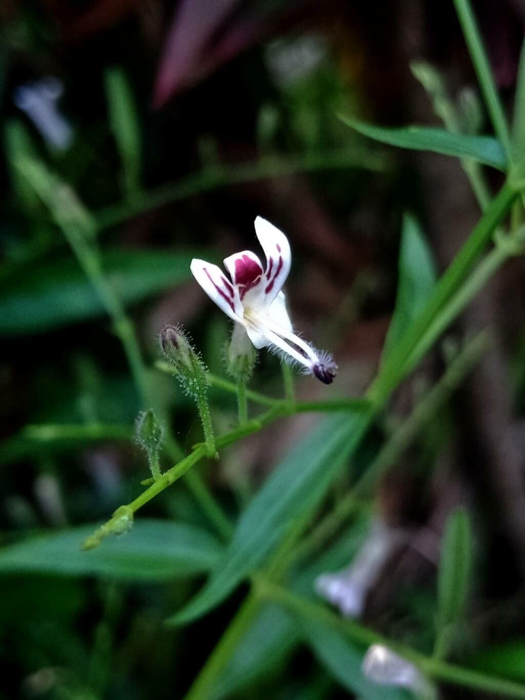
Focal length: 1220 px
<question>what length is the white flower at x=262, y=299</question>
<answer>Around 13 millimeters long.</answer>
<question>How far away does the lance-shaped leaf at x=281, y=506 sit from the point where this was shot?</question>
<answer>Around 119 millimeters.</answer>
<question>Along the viewing direction, how far away is the green plant stalk at x=434, y=306?</question>
<answer>111 millimeters from the camera.</answer>
